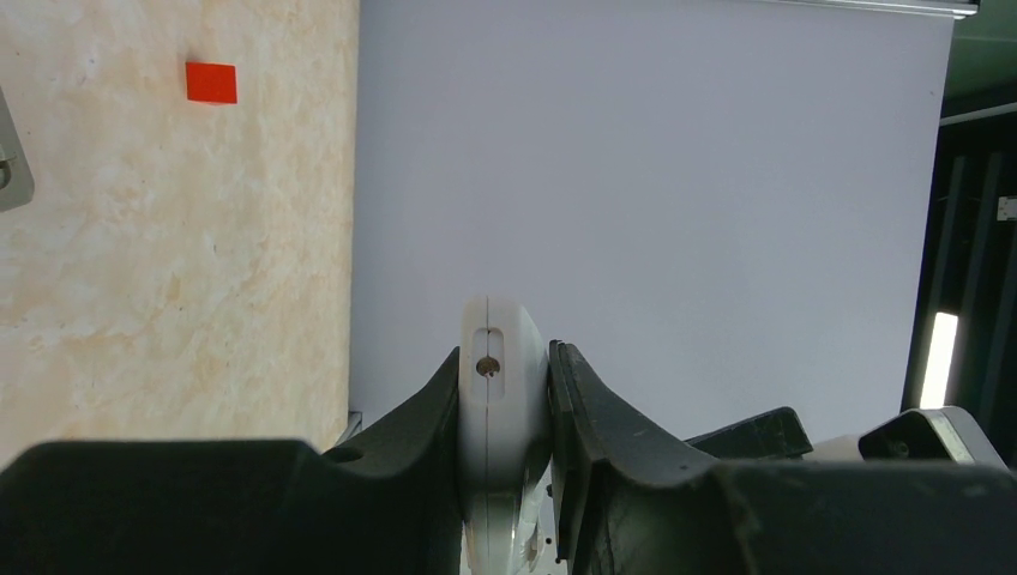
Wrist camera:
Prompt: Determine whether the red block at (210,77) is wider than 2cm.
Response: Yep.

